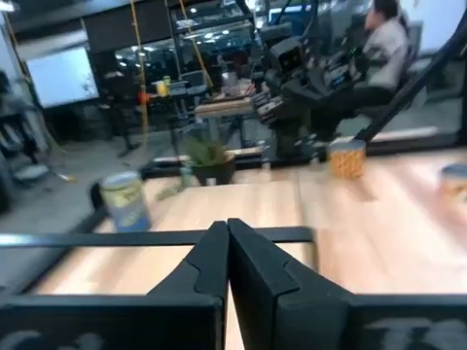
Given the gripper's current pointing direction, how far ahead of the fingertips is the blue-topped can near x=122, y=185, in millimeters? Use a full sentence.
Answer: The blue-topped can near x=122, y=185 lies ahead of the gripper tips, along the gripper axis, by 401 millimeters.
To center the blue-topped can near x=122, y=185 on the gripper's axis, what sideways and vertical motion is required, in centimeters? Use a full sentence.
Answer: The in-plane displacement from the gripper axis to the blue-topped can near x=122, y=185 amounts to 13.6 centimeters left and 13.7 centimeters down.
